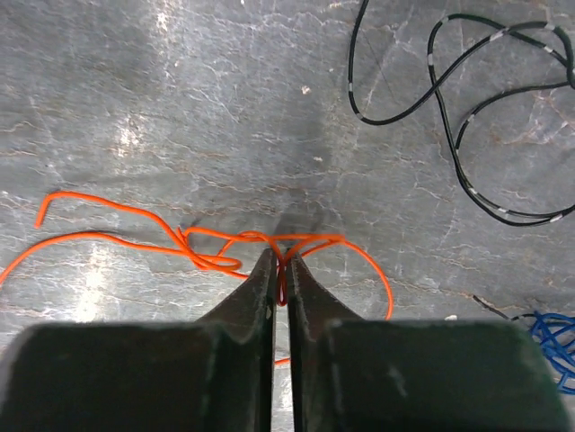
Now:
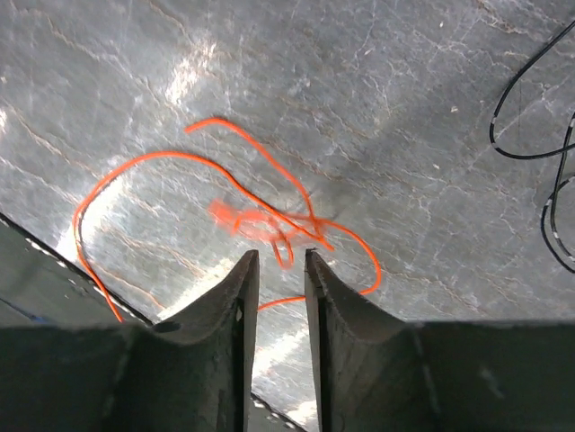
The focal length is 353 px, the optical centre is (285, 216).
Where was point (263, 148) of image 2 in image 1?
[123, 206]
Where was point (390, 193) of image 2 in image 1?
[283, 206]
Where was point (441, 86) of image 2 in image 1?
[278, 70]
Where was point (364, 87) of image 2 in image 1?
[194, 103]
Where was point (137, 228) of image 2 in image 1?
hidden
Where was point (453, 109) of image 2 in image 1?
[304, 90]
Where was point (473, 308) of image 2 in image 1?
[433, 290]
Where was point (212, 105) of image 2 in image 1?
[42, 184]
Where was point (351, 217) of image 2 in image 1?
[255, 246]
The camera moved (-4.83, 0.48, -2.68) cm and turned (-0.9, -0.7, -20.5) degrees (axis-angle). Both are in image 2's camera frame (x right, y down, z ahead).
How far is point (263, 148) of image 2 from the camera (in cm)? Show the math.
Same point in image 1: (123, 206)
Lens distortion: small
Corrected for the turn = (123, 206) rotated by (0.9, 0.7, 20.5) degrees = (142, 145)
Shift in x = 142 − 263 = -121 px
Pixels from centre = 142 − 285 = -143 px
Depth = (focal length × move right − pixels from centre × move ahead) / shift = (353 × (-4.83) − (-143) × (-2.68)) / (-121) = (-1704.99 − 383.24) / (-121) = -2088.23 / (-121) = 17.3 cm
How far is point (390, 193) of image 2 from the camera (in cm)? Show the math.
Same point in image 1: (283, 206)
Lens distortion: small
Corrected for the turn = (283, 206) rotated by (0.9, 0.7, 20.5) degrees = (292, 201)
Shift in x = 292 − 390 = -98 px
Pixels from centre = 292 − 285 = 7 px
Depth = (focal length × move right − pixels from centre × move ahead) / shift = (353 × (-4.83) − 7 × (-2.68)) / (-98) = (-1704.99 − (-18.76)) / (-98) = -1686.23 / (-98) = 17.2 cm
